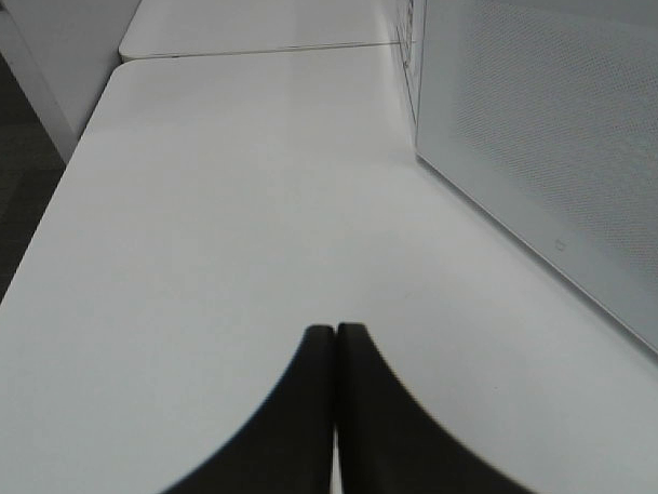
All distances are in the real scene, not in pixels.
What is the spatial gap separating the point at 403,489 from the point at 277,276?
1.324ft

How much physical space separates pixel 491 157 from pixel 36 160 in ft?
6.302

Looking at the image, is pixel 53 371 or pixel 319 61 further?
pixel 319 61

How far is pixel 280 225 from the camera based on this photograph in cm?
50.1

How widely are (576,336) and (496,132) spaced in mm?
167

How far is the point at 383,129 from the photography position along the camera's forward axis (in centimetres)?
58.5

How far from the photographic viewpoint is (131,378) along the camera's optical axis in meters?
0.408

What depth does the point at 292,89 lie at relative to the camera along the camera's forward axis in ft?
2.125

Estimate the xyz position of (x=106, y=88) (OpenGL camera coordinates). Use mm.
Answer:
(-284, 203, -680)

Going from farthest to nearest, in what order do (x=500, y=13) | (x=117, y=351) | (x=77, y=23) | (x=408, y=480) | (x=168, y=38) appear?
(x=168, y=38) > (x=77, y=23) > (x=117, y=351) > (x=500, y=13) > (x=408, y=480)

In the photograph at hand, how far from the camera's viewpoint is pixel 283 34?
0.737m

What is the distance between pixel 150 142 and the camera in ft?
1.967

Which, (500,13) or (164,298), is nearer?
(500,13)

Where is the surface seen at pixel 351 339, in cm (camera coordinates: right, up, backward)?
(0.5, -1.9, -10.9)

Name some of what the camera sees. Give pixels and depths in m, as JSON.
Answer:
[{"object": "door", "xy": [574, 150], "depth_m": 0.356}]

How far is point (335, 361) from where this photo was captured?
99 millimetres

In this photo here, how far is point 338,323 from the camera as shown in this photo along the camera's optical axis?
42.6cm

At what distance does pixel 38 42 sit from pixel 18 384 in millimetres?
361
